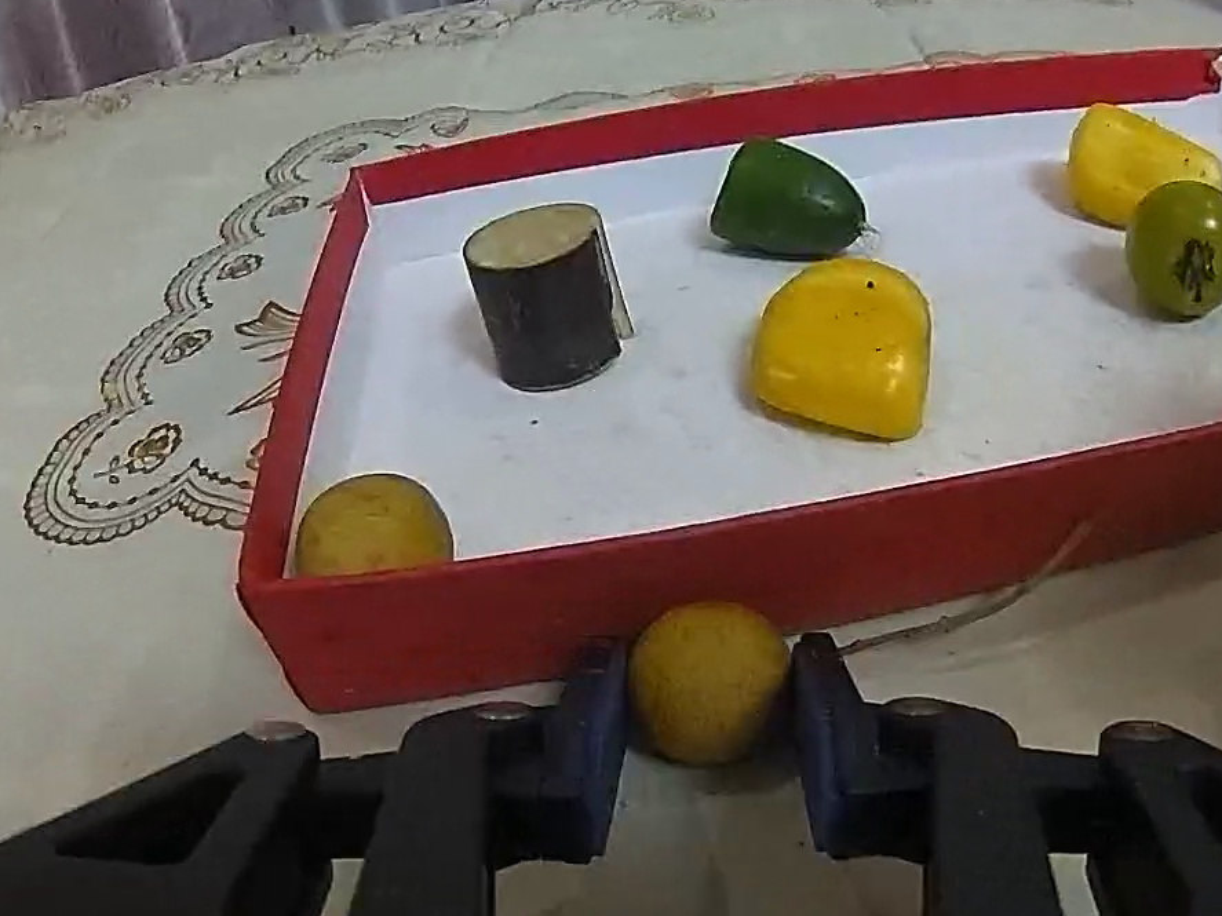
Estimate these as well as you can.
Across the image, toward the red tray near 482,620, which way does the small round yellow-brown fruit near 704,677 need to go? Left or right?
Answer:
Left
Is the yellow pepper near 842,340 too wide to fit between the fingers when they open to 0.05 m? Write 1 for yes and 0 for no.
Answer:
0
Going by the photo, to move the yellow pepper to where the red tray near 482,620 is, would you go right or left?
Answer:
Left
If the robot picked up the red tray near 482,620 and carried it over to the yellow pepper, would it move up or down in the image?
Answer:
Up
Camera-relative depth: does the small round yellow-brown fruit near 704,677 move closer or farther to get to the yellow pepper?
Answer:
Farther
